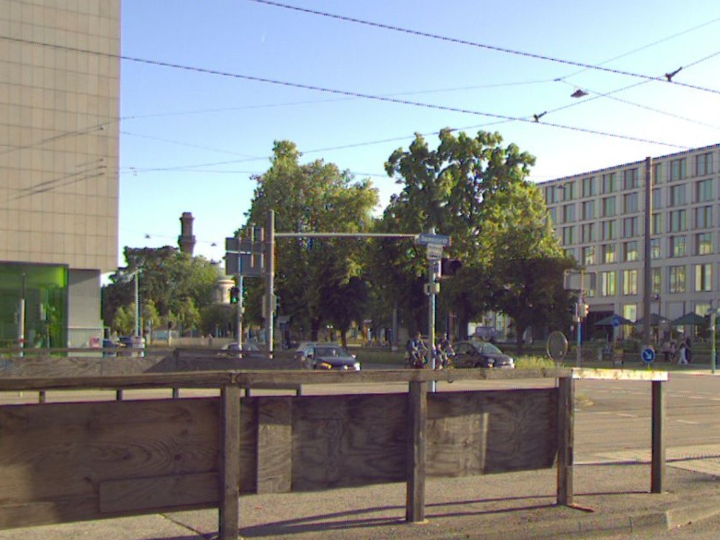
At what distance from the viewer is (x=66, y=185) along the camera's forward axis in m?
38.9

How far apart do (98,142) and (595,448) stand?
32.7m

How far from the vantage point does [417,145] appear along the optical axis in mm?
66436

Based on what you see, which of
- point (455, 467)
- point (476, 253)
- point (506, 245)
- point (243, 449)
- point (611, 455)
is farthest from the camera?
point (476, 253)

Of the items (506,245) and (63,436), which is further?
(506,245)

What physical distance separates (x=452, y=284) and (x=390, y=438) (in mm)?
56924

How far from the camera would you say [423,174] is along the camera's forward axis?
6653 cm

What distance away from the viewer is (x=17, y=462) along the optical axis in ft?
17.2

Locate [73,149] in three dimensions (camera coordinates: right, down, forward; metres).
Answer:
(-12.06, -4.84, 39.19)

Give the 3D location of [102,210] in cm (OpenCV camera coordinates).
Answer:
(-1103, -243, 3964)

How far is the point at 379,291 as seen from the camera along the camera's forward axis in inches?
3046

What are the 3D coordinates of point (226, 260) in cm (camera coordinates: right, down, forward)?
(-507, -29, 3498)

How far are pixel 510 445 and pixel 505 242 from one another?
172 feet

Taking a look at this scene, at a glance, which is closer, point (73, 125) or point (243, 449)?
point (243, 449)

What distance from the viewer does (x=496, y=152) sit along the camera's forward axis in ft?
218

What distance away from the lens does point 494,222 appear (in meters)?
63.7

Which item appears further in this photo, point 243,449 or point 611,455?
point 611,455

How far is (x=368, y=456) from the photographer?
21.0 ft

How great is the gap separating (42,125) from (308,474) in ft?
117

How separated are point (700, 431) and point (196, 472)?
984 centimetres

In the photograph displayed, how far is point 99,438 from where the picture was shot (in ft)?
18.0

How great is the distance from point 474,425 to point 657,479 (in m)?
2.34

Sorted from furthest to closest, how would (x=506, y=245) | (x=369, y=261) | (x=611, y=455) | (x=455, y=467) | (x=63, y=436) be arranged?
(x=369, y=261)
(x=506, y=245)
(x=611, y=455)
(x=455, y=467)
(x=63, y=436)
